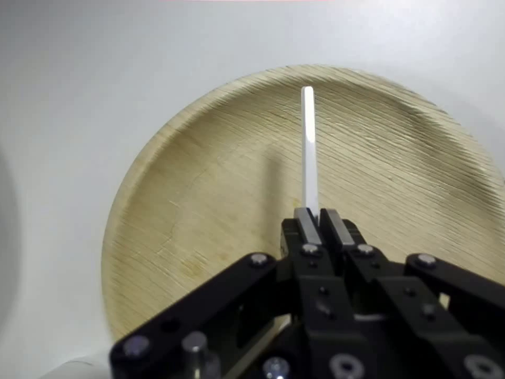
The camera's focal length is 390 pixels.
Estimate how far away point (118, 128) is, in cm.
26.2
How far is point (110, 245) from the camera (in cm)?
22.7
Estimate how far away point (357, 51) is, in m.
0.25
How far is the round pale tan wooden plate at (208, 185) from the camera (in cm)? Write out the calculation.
Physical size ≈ 22.3 cm
Edges: (109, 214), (497, 169)
Size in the image = √((497 - 109)² + (214 - 169)²) = 391 px
Distance from the camera = focal length · physical size / size in the image = 390 · 22.3 / 391 = 22.2 cm
